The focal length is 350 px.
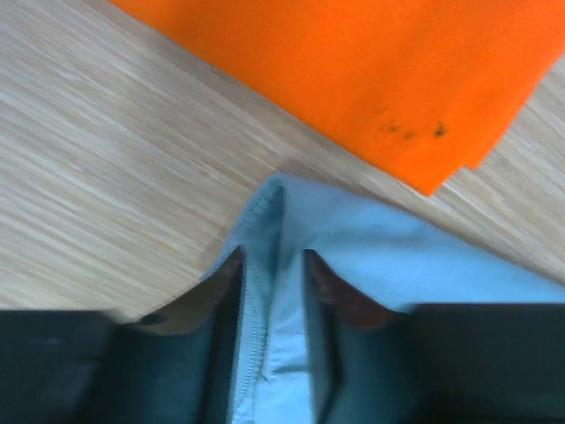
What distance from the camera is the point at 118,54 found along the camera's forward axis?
13.9cm

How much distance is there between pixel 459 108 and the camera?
0.463 ft

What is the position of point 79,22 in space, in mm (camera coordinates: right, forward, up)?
(-80, 135, 75)

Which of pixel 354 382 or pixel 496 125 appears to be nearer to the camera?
pixel 354 382

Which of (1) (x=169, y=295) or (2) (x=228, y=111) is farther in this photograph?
(1) (x=169, y=295)

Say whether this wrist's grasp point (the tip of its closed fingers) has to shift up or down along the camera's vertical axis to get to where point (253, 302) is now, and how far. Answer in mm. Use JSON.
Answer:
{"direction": "down", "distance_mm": 26}

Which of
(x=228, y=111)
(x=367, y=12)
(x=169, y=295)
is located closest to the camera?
(x=367, y=12)

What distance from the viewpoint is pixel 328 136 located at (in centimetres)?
14.6

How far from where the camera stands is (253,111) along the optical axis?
0.150m

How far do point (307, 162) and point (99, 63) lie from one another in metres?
0.096

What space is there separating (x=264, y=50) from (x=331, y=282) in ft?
0.288

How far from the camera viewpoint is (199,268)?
0.173 meters

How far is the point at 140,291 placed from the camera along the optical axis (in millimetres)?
174

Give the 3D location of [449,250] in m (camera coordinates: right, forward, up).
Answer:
(0.084, 0.175, -0.018)

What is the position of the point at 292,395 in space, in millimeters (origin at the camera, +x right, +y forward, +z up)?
(5, 198, -104)

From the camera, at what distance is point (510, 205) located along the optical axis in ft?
0.569

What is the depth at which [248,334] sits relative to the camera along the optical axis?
0.589ft

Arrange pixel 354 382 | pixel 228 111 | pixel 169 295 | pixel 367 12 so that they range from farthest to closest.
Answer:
pixel 169 295, pixel 228 111, pixel 367 12, pixel 354 382

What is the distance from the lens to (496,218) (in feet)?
0.575

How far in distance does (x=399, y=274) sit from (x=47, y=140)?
0.175 meters

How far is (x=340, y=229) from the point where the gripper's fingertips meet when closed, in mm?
36

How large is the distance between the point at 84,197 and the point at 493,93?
0.182 meters

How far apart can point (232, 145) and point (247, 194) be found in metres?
0.024

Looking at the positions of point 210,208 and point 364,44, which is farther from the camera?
point 210,208

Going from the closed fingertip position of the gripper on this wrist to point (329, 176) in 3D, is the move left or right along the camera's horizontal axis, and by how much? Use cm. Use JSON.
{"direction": "right", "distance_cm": 2.5}

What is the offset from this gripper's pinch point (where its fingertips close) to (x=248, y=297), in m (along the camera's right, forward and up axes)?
(-0.014, 0.023, -0.023)

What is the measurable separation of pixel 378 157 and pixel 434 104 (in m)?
0.030
